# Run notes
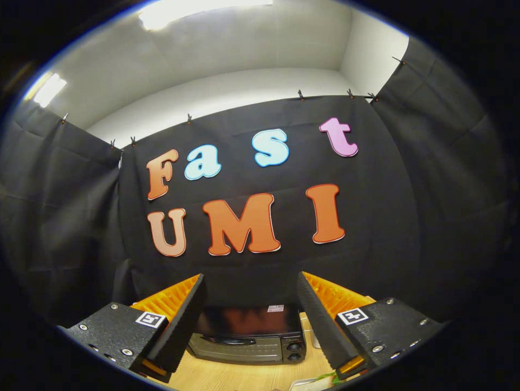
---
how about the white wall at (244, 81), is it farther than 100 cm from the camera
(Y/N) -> Y.
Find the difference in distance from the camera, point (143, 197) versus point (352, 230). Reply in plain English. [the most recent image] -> How much farther point (143, 197) is than point (352, 230) from the camera: 18.3 cm.
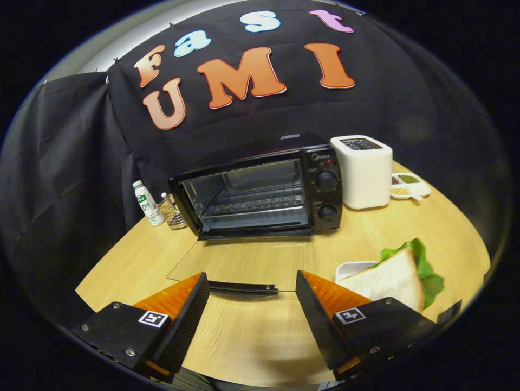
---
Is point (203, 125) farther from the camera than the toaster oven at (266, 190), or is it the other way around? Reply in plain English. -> Depth comparison of point (203, 125) and the toaster oven at (266, 190): the farther is point (203, 125).
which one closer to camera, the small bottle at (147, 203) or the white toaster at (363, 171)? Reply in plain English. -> The nearer to the camera, of the small bottle at (147, 203) and the white toaster at (363, 171), is the white toaster.
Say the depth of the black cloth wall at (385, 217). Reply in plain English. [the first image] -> The distance between the lens and the black cloth wall at (385, 217) is 70.0 cm.
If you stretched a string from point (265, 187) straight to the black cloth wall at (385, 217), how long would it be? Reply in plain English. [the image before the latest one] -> Point (265, 187) and the black cloth wall at (385, 217) sit about 61.8 cm from each other.
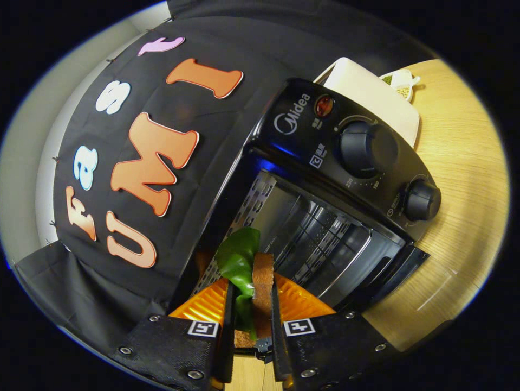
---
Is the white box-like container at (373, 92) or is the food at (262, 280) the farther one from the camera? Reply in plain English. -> Ranking the white box-like container at (373, 92) and the food at (262, 280) by depth, the farther comes out as the white box-like container.
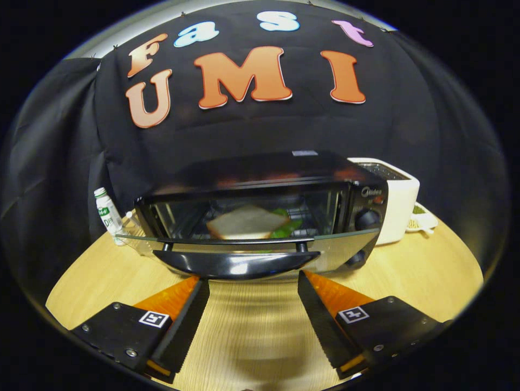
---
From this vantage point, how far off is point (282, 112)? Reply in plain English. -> Measured from the camera, point (282, 112) is 54.3 cm away.
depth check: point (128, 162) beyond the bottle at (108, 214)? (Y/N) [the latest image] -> Y.
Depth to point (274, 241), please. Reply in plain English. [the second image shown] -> Looking through the camera, point (274, 241) is about 34.6 cm away.
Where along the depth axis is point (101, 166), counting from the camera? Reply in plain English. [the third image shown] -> The distance between the lens and point (101, 166) is 50.5 cm.
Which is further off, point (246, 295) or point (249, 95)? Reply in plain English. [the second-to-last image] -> In terms of distance to the camera, between point (246, 295) and point (249, 95) the larger belongs to point (249, 95).
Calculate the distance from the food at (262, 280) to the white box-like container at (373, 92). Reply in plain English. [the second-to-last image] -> The estimated distance from the white box-like container at (373, 92) to the food at (262, 280) is 23.4 cm.
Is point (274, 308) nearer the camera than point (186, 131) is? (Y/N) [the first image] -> Y.
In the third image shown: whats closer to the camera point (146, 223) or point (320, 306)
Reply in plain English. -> Point (146, 223) and point (320, 306) differ in depth, and the closer of them is point (320, 306).
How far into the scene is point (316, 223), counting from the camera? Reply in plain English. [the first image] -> The photo places point (316, 223) at a depth of 74.1 cm.
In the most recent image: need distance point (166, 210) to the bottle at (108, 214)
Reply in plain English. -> The direct distance between point (166, 210) and the bottle at (108, 214) works out to 24.9 cm.
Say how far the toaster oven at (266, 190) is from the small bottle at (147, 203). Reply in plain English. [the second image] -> The distance from the toaster oven at (266, 190) to the small bottle at (147, 203) is 37.6 cm.
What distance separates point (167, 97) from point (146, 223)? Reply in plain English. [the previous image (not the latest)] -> In the real scene, point (167, 97) and point (146, 223) are separated by 53.8 cm, point to point.
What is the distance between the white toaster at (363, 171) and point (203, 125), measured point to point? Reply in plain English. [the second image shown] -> Going straight from the white toaster at (363, 171) to point (203, 125) covers 67.2 cm.
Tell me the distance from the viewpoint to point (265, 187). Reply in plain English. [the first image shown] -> Seen from the camera, point (265, 187) lies at a depth of 81.2 cm.
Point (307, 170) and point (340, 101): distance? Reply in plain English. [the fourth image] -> The distance of point (307, 170) from point (340, 101) is about 51.6 cm.
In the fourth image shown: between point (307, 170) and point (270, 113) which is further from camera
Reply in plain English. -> Comparing how far point (307, 170) and point (270, 113) are from the camera, the farther is point (270, 113).
